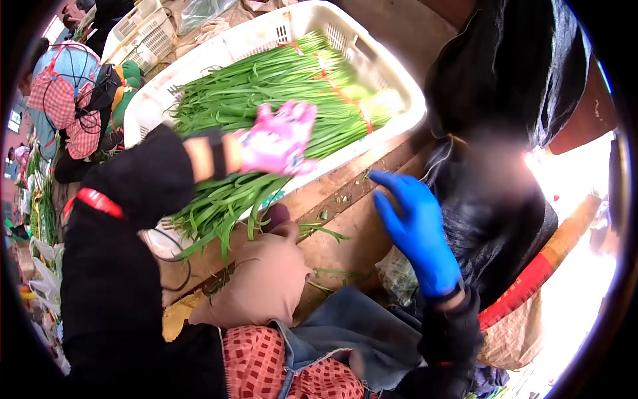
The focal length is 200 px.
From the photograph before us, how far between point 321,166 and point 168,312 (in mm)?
933

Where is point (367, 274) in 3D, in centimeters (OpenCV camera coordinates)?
(18.6, 30.3, 65.1)

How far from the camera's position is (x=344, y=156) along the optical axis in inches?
13.21

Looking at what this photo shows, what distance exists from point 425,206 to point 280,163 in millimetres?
184

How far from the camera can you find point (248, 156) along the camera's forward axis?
0.702 ft

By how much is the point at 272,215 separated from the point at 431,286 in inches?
19.77

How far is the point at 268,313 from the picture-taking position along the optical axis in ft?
0.83

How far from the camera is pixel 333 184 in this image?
0.69 meters

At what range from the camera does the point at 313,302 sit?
63.6 centimetres

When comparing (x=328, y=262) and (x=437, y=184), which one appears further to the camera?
(x=328, y=262)

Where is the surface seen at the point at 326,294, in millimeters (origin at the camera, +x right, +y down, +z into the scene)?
(42, 367, 634)

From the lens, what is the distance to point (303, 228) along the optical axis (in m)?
0.69

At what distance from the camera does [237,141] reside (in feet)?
0.68

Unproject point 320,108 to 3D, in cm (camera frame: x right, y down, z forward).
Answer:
(1.2, -14.4, 35.1)

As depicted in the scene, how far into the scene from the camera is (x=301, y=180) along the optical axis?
0.33 m

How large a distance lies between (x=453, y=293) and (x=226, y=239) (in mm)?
338

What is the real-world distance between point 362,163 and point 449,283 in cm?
54.7

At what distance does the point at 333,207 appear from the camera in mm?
698

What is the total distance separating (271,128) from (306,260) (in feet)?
1.73
